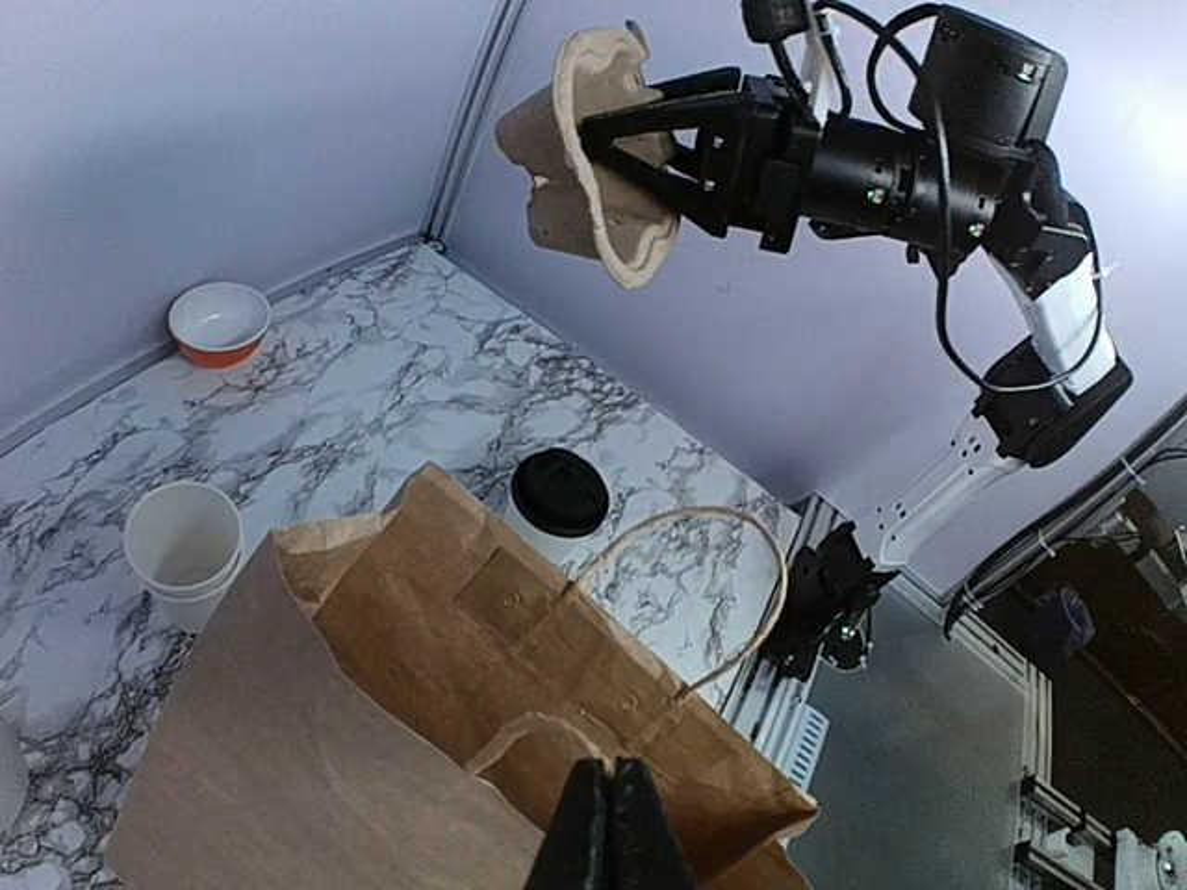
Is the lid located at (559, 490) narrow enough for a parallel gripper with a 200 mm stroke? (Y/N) Y
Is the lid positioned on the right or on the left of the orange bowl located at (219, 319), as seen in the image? right
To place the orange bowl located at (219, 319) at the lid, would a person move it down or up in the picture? down
